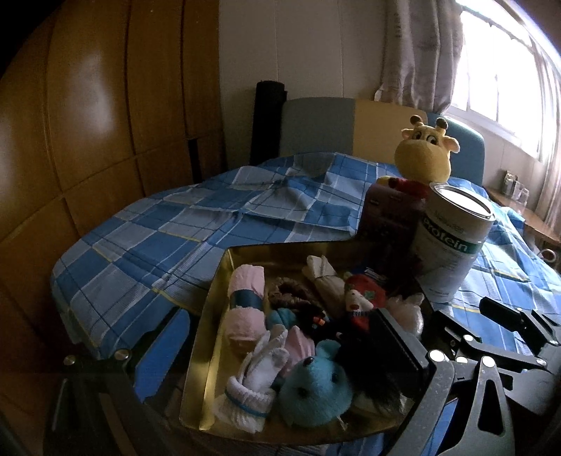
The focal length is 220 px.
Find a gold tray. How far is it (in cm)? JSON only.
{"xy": [213, 363], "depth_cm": 22.9}
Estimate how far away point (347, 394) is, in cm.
15.2
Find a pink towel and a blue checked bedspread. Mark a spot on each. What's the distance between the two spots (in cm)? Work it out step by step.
Pink towel: pixel (246, 276), depth ≈ 29.9 cm
Blue checked bedspread: pixel (153, 259), depth ≈ 41.2 cm
Offset in the image plane ≈ 22.8 cm
Depth offset = 41.2 − 29.9 = 11.3 cm
Straight-line distance = √(offset in the image plane² + depth offset²) = √(22.8² + 11.3²) = 25.4 cm
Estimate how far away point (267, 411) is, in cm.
15.6
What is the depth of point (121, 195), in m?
0.73
